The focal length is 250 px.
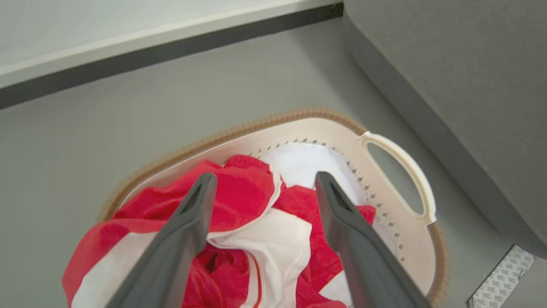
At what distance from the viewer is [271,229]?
10.25 inches

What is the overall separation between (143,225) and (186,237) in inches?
5.72

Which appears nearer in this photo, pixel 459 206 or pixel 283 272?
pixel 283 272

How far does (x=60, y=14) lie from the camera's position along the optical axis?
0.322 meters

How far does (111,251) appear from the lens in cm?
18.1

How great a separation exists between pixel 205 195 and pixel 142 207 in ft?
0.504

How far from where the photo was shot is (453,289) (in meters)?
0.378

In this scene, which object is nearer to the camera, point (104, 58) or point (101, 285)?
point (101, 285)

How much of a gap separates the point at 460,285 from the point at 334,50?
0.522 metres

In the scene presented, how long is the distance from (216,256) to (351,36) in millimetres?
450

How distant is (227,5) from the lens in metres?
0.463

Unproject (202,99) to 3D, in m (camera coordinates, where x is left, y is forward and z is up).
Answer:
(0.136, 0.465, 0.105)

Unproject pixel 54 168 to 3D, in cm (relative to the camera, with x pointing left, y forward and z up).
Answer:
(34.0, 35.1, -2.3)

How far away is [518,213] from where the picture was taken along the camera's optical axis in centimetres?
33.8

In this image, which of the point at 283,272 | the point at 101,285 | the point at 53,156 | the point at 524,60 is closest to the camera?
the point at 101,285

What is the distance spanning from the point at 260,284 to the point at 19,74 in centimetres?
46.8

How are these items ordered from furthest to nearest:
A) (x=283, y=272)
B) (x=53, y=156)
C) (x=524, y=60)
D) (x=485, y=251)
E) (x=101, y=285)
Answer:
1. (x=485, y=251)
2. (x=53, y=156)
3. (x=524, y=60)
4. (x=283, y=272)
5. (x=101, y=285)

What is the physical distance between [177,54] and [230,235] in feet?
1.314

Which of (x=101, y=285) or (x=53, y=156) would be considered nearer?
(x=101, y=285)

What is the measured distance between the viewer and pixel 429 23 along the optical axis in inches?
13.68

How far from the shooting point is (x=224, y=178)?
221 mm

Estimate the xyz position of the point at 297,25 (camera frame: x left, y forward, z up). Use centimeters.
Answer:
(-5.7, 59.7, 30.8)

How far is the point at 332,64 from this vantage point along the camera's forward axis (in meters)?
0.568
